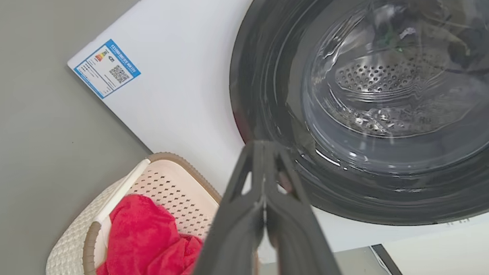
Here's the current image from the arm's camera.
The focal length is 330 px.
**Pushing the white washer located at <165, 45> leftward: does that bring it nearer the image centre?**
No.

**If the camera had to dodge the red garment located at <150, 261>, which way should it dodge, left or right?**
Right.

**Which side of the photo is the white washer located at <165, 45> on, left or right?**
Left.

